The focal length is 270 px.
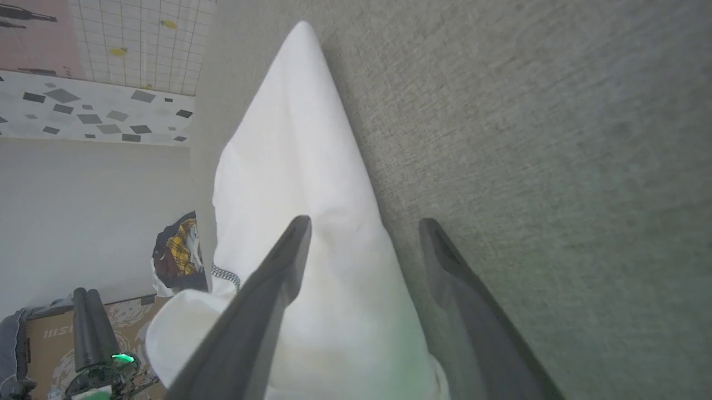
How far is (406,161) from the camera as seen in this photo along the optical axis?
11.5cm

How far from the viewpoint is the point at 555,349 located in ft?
0.265

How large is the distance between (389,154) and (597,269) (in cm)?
8.1

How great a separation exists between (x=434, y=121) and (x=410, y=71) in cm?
2.4

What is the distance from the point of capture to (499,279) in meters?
0.091

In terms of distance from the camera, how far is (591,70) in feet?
0.209

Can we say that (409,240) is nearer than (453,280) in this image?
No

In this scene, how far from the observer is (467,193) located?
94 mm

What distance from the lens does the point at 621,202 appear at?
0.212ft

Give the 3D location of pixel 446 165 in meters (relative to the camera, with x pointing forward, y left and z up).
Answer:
(0.099, -0.033, 0.012)

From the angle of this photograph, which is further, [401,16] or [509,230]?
[401,16]

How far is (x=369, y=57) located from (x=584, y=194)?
0.328ft

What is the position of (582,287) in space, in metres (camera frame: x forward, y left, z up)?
(0.074, -0.062, -0.024)

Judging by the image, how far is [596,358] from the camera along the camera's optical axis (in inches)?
2.87

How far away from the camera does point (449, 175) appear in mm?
98

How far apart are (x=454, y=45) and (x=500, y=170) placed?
44 mm

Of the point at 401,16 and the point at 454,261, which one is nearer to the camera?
the point at 454,261

